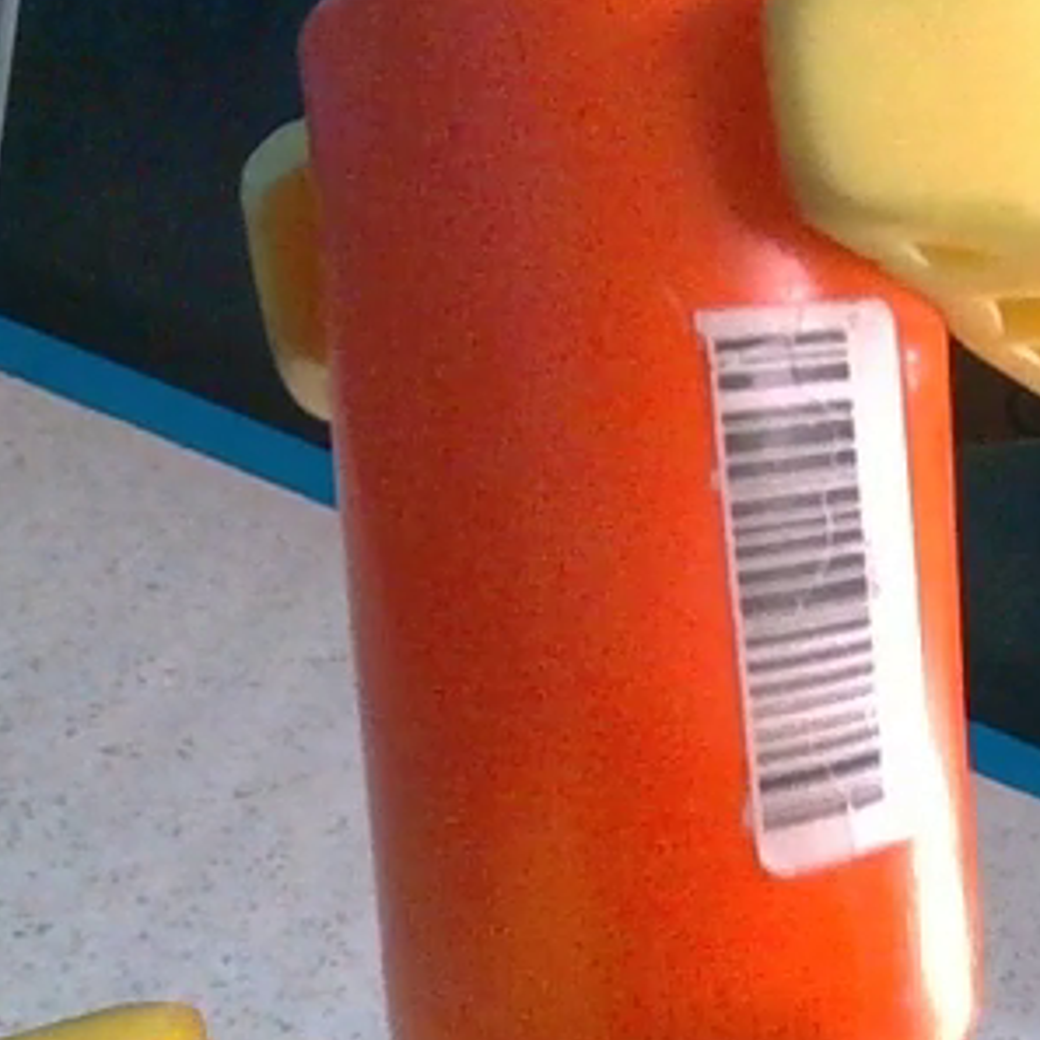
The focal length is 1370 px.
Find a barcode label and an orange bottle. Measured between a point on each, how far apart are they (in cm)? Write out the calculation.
Barcode label: pixel (807, 393), depth: about 9.3 cm
Orange bottle: pixel (646, 421), depth: about 9.1 cm
Difference across the image: about 1.1 cm
Depth difference = 9.3 - 9.1 = 0.2 cm
Straight-line distance = sqrt(difference across the image^2 + depth difference^2) = sqrt(1.1^2 + 0.2^2) = 1.1 cm
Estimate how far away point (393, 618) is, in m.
0.099
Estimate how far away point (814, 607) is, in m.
0.095
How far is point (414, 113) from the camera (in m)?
0.093
